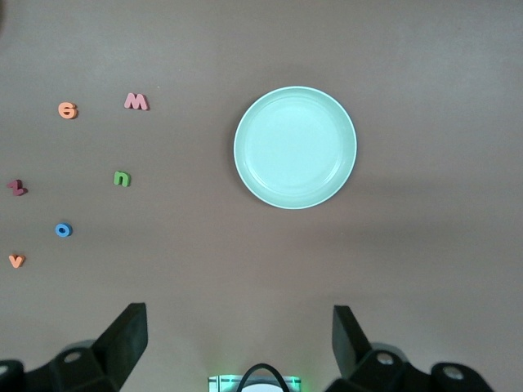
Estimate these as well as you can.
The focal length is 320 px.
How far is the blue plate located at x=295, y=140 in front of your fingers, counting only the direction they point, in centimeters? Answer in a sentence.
The gripper's remaining advance to be level with the blue plate located at x=295, y=140 is 37.6 cm.
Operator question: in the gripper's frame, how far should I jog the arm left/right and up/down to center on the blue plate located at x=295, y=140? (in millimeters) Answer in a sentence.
The in-plane displacement from the gripper axis to the blue plate located at x=295, y=140 amounts to 67 mm to the right and 111 mm up.
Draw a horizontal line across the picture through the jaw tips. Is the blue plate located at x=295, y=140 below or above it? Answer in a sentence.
The blue plate located at x=295, y=140 appears above the jaw tips in the picture.
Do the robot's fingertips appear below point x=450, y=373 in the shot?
No.
